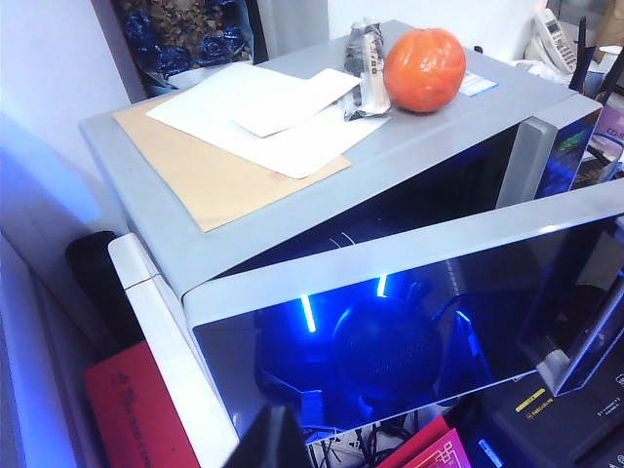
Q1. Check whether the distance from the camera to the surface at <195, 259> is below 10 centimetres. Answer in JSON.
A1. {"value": false}

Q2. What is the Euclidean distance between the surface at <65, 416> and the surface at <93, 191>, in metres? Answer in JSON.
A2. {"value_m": 0.427}

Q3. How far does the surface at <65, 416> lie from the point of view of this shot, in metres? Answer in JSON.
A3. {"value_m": 0.620}

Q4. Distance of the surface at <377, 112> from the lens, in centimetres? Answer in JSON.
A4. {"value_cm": 43.7}

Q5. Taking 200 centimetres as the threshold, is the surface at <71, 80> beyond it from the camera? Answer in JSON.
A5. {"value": false}

